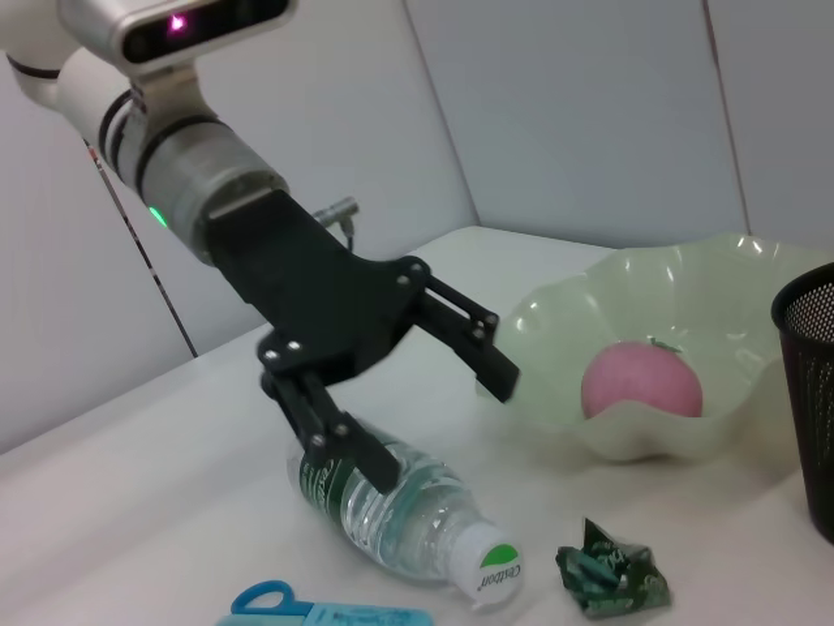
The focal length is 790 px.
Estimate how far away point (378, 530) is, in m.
0.389
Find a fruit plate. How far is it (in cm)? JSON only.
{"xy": [699, 296], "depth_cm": 52.9}
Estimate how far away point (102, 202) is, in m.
0.804
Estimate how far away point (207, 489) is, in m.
0.571
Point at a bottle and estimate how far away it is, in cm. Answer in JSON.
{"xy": [424, 531], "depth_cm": 37.3}
